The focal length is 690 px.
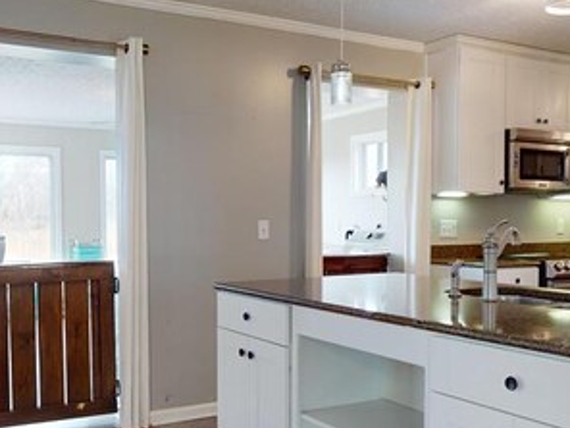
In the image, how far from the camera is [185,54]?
3970 millimetres

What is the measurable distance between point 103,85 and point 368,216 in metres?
2.83

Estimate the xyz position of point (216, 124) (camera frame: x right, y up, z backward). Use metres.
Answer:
(-0.41, 0.52, -4.07)

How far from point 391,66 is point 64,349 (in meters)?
2.80

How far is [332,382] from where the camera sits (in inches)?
106

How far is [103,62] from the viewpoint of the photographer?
3822mm

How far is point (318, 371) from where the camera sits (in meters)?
2.65

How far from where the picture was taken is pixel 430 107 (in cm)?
470

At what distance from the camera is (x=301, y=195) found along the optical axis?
438cm

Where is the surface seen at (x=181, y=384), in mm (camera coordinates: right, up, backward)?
(-598, -988, -3922)

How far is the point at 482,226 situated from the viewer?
5356 mm

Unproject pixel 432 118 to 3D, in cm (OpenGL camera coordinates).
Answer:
(100, 65, -480)

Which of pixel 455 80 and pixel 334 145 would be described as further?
pixel 334 145

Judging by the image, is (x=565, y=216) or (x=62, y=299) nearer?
(x=62, y=299)

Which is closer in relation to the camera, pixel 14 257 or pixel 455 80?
pixel 455 80

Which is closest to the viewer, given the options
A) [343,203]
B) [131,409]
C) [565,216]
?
[131,409]

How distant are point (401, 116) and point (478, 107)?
1.69 feet

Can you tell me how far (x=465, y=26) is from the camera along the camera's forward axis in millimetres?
4462

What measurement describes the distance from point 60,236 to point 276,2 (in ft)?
18.5

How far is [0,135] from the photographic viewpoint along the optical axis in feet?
27.1

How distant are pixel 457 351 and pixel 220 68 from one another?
2.66 m

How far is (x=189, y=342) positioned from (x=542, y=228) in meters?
3.16

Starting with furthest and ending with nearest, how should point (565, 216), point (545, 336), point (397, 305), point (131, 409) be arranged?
point (565, 216) → point (131, 409) → point (397, 305) → point (545, 336)
